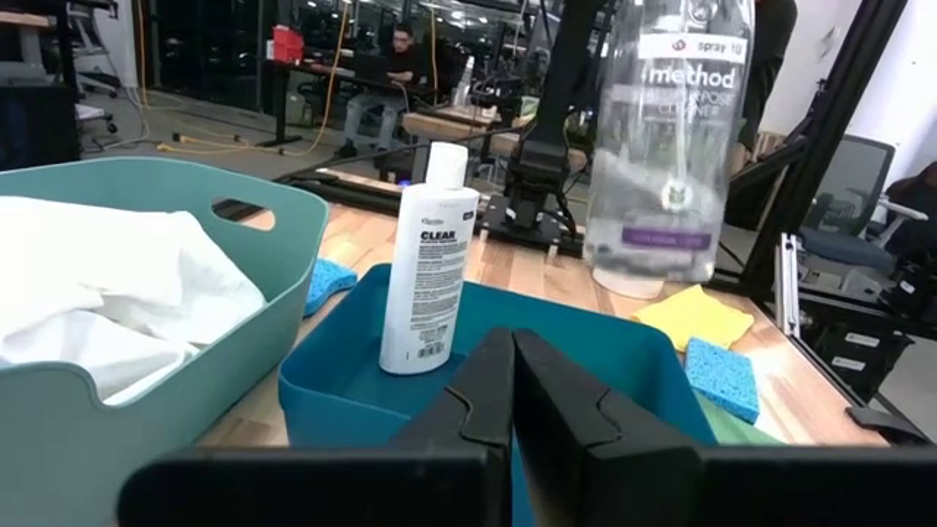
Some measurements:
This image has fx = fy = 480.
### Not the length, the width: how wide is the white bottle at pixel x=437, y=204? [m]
Best guess: 0.05 m.

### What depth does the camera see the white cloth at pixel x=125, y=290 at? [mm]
271 mm.

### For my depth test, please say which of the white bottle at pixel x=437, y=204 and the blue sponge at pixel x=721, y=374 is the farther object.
The blue sponge is the more distant one.

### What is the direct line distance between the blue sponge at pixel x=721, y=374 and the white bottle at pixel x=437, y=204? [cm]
About 32 cm.

